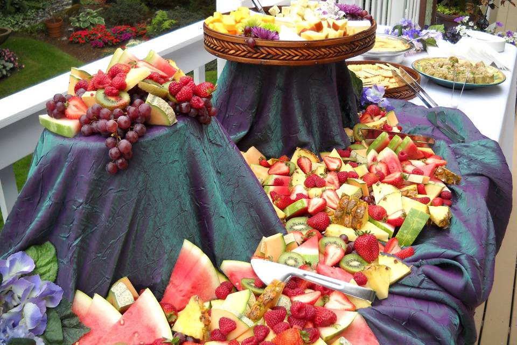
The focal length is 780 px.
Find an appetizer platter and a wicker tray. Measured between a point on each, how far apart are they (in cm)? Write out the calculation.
Appetizer platter: at (459, 73), depth ≈ 289.8 cm
Wicker tray: at (288, 48), depth ≈ 201.7 cm
Gap across the image ≈ 67.0 cm
Depth gap = 289.8 - 201.7 = 88.1 cm
Distance = √(gap across the image² + depth gap²) = √(67.0² + 88.1²) = 110.7 cm
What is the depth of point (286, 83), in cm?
220.6
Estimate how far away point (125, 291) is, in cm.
167.5
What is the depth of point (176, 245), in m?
1.740
